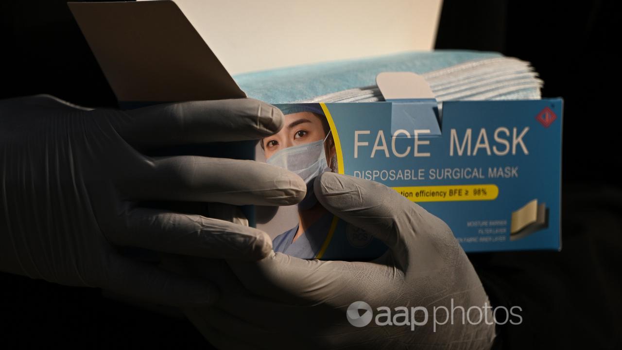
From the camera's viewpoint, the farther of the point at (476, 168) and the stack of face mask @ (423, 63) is the stack of face mask @ (423, 63).
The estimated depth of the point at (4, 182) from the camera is 7.8 inches.
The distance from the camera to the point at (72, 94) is 10.6 inches.
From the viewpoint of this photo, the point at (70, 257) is 7.8 inches away.
